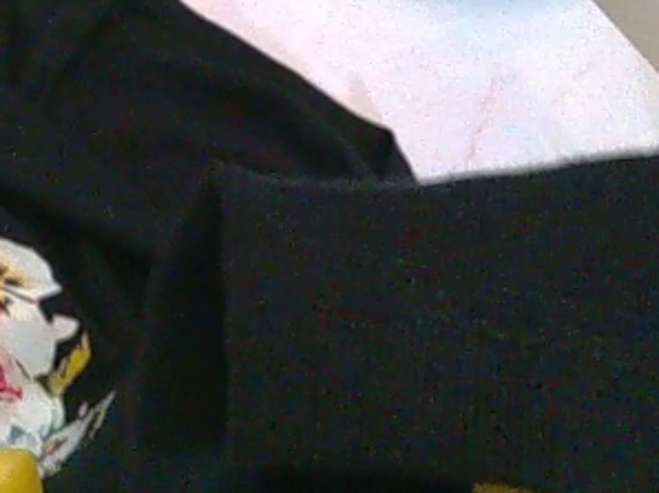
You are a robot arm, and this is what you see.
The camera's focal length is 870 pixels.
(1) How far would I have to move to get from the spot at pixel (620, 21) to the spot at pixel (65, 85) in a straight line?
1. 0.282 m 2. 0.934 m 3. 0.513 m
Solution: 3.
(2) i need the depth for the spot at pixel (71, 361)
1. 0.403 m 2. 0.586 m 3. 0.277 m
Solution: 3.
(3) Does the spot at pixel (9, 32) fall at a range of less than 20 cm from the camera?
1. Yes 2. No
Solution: 2.
